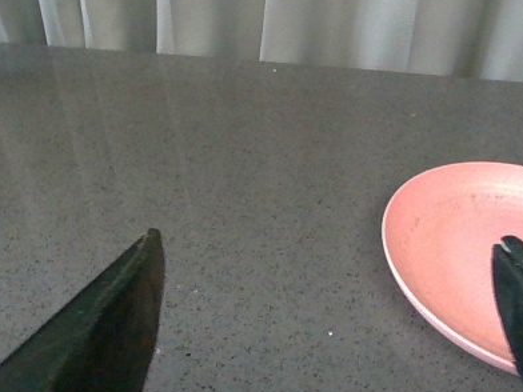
Q1. Euclidean distance, fingertips → the plate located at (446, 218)? Roughly is fine. Tell me briefly.
A1. Distance is 40 cm.

